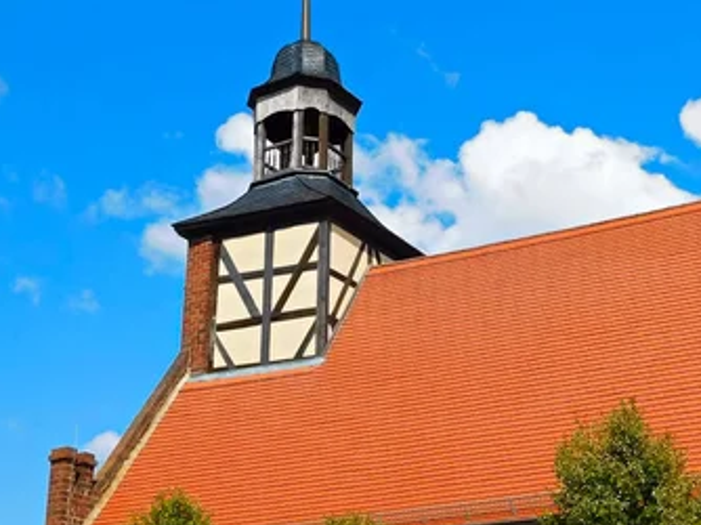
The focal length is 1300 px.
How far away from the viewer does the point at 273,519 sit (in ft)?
73.3

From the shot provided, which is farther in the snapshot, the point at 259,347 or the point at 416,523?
the point at 259,347

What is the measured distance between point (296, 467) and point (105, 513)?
4.13 metres

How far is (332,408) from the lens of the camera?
81.5ft

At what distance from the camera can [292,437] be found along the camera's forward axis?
24499 mm

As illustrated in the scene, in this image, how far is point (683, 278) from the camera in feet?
76.0

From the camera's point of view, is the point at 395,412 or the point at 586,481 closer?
the point at 586,481

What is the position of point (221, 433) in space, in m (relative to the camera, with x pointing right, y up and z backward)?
(-2.53, -3.37, -25.76)

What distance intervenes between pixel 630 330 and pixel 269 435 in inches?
282

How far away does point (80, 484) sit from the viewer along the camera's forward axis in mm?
25234

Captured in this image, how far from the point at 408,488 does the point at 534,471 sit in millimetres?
2292

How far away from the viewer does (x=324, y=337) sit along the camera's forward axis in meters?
27.0

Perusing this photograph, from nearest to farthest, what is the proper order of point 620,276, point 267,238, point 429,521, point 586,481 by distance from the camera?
point 586,481, point 429,521, point 620,276, point 267,238

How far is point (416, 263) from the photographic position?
27896mm

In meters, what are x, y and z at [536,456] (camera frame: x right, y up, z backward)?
(3.00, -3.14, -20.84)

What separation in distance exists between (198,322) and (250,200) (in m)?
3.04

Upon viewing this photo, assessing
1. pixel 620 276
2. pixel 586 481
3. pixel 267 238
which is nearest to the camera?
pixel 586 481

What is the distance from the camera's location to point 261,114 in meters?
31.5

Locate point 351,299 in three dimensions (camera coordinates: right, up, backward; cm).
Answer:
(3, -79, -2802)

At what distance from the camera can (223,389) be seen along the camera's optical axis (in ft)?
89.2

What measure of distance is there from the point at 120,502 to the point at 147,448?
1.58 m

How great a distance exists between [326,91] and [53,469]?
11.0m

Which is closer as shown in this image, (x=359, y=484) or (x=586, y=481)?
(x=586, y=481)
